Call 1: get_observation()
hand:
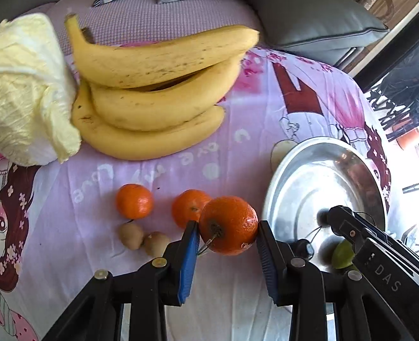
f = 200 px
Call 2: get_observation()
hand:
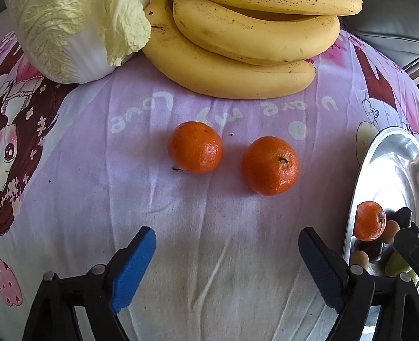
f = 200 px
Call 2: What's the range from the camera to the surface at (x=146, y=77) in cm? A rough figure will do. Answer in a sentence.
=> The range from the camera to the surface at (x=146, y=77) is 17 cm.
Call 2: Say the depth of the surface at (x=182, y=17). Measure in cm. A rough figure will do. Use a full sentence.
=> The distance between the camera and the surface at (x=182, y=17) comes out to 11 cm.
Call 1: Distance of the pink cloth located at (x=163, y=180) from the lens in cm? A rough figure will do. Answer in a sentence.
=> From where the picture was taken, the pink cloth located at (x=163, y=180) is about 22 cm away.
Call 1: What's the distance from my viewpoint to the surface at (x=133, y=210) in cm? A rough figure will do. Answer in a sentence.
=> The camera is separated from the surface at (x=133, y=210) by 18 cm.
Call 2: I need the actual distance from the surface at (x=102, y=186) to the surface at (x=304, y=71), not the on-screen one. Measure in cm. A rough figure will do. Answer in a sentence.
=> A string stretched from the surface at (x=102, y=186) to the surface at (x=304, y=71) would measure 22 cm.
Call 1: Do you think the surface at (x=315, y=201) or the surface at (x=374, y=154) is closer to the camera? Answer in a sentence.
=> Weighing the surface at (x=315, y=201) against the surface at (x=374, y=154) for camera distance, the nearer is the surface at (x=315, y=201).
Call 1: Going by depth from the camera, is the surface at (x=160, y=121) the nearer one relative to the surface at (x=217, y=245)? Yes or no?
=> No
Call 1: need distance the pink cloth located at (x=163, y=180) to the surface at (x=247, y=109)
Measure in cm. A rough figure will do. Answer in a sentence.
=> The segment joining the pink cloth located at (x=163, y=180) and the surface at (x=247, y=109) has a length of 16 cm.
